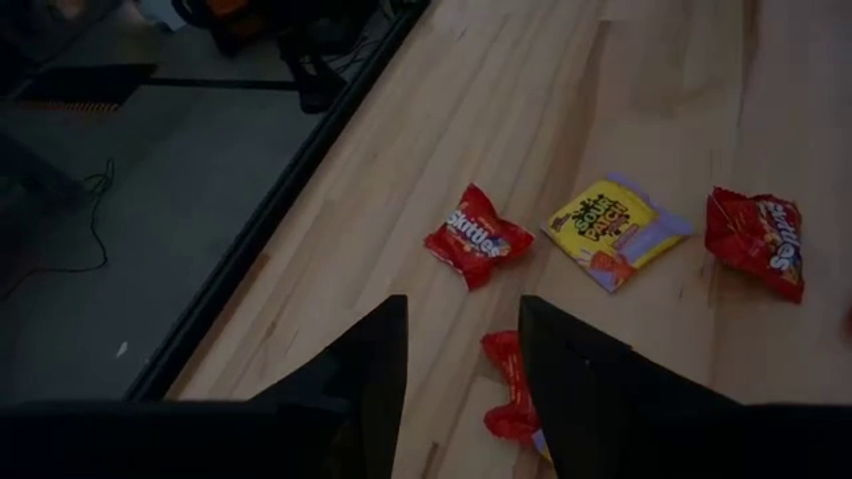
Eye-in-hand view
What advance is still needed to bring the fingertips level with the red wrapper @ (x=752, y=234)? -> About 0.164 meters.
how far do the fingers have to go forward to get to the pinched red packet @ (x=477, y=240) -> About 0.230 meters.
Say whether the arm needs to shift left or right to align with the pinched red packet @ (x=477, y=240). -> Right.
Could you tell me how far to the left or right the red wrapper @ (x=752, y=234) is from the fingers? -> Right by 0.197 meters.
